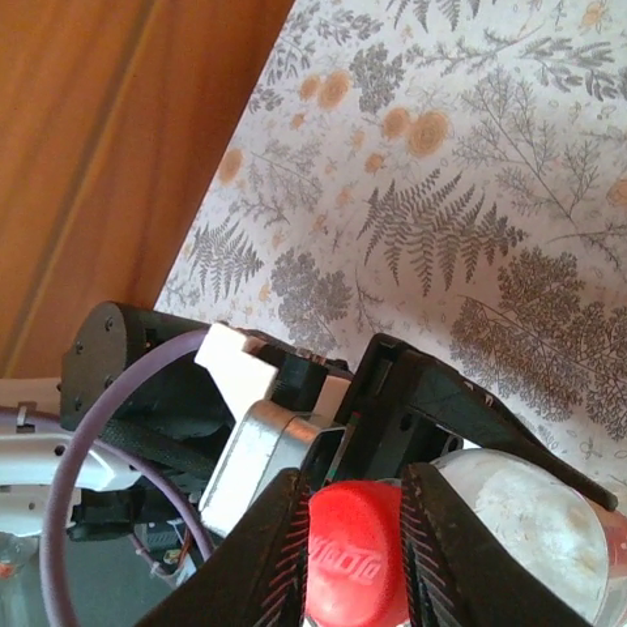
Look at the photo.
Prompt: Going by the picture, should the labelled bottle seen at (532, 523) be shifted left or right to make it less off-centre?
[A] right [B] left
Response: [B]

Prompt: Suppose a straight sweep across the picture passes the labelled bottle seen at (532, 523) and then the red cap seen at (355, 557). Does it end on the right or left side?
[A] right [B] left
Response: [B]

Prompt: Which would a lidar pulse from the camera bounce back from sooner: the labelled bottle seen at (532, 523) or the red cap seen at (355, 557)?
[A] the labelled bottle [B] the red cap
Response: [B]

